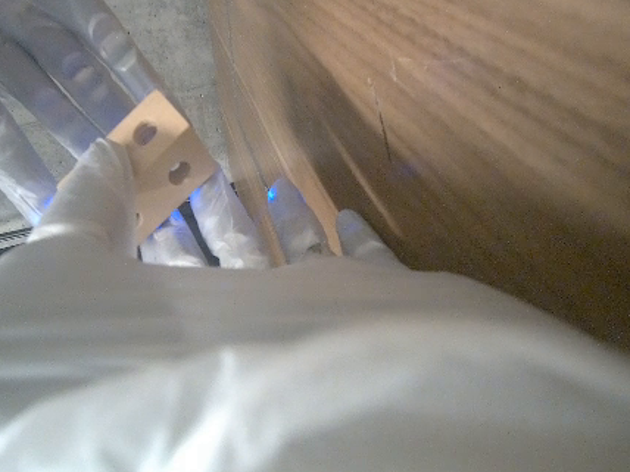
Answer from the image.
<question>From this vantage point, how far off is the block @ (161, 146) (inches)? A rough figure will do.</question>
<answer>4 inches.</answer>
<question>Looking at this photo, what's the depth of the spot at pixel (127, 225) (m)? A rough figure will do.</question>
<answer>0.08 meters.</answer>
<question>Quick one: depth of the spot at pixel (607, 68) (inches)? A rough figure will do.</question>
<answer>3 inches.</answer>
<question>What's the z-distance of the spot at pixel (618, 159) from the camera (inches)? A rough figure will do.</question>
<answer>3 inches.</answer>
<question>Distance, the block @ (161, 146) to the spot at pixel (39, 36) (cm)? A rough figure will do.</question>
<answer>10 centimeters.</answer>
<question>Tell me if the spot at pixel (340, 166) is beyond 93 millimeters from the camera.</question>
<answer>Yes.</answer>
